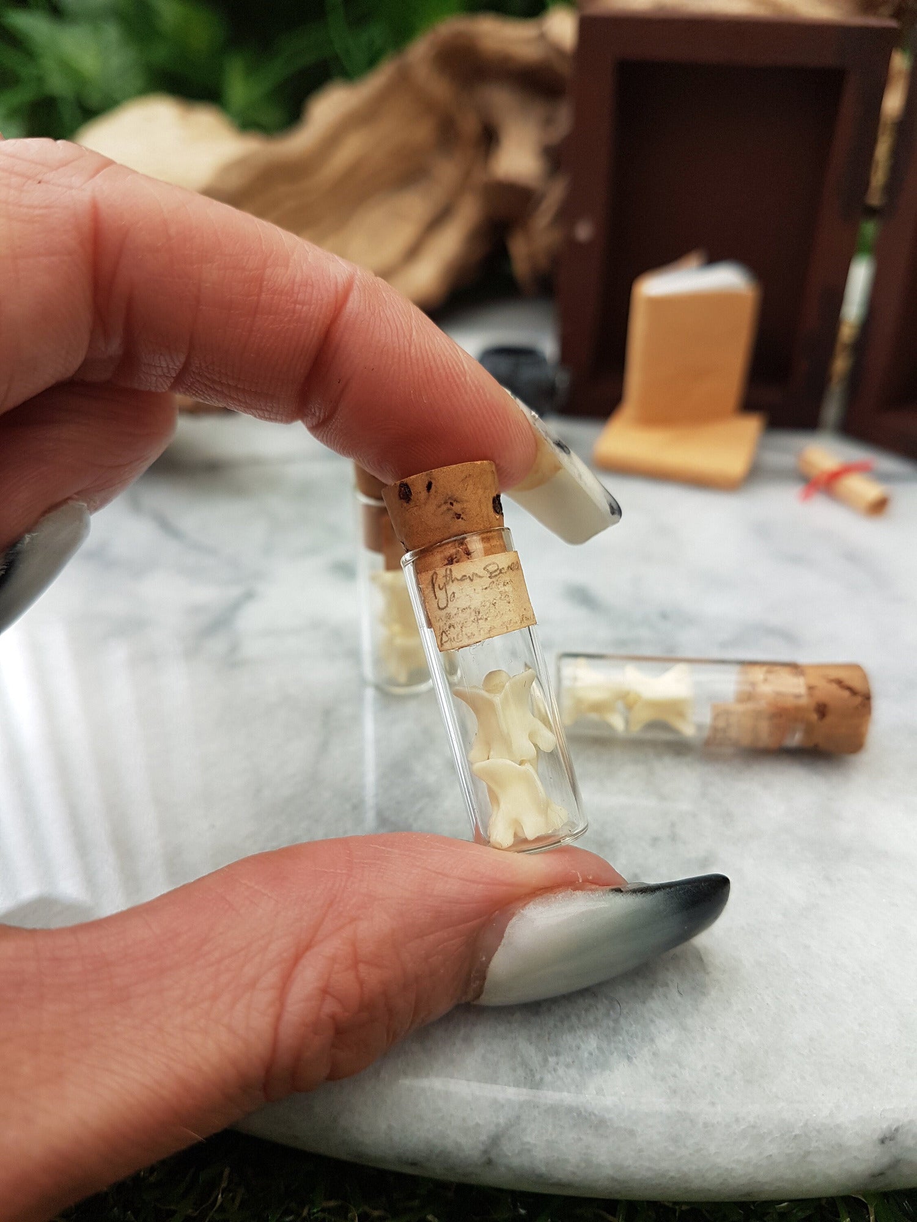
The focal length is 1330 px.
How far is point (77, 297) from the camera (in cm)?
14.3
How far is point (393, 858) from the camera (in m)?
0.15
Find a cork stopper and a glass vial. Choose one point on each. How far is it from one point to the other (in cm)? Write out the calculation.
Cork stopper: pixel (444, 503), depth ≈ 15.3 cm
Glass vial: pixel (486, 656), depth ≈ 16.0 cm
Offset in the image plane ≈ 1.8 cm
Depth offset = 16.0 − 15.3 = 0.7 cm
Straight-line distance = √(offset in the image plane² + depth offset²) = √(1.8² + 0.7²) = 1.9 cm
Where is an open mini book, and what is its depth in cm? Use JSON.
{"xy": [687, 376], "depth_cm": 25.1}
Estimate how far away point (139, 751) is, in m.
0.18
